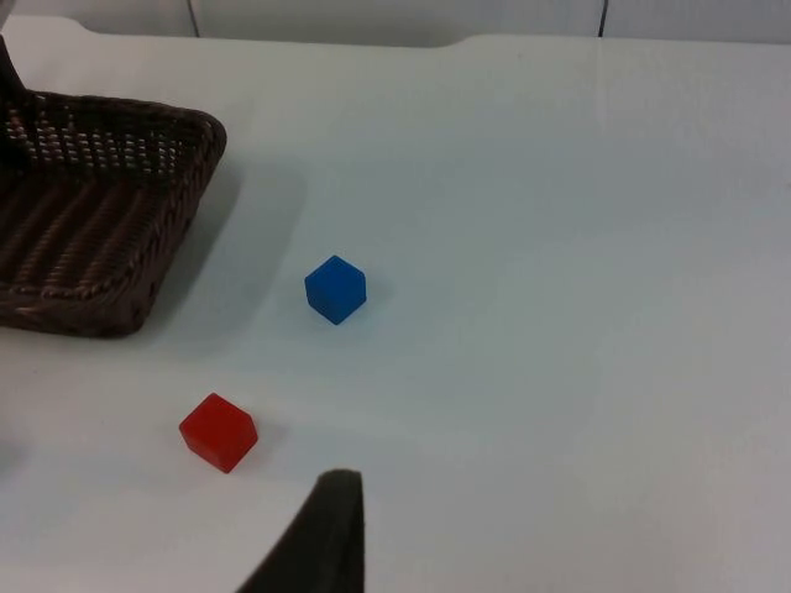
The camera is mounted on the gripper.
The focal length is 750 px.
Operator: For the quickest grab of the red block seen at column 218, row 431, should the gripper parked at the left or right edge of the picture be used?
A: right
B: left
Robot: B: left
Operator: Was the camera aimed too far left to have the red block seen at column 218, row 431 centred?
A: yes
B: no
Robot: B: no
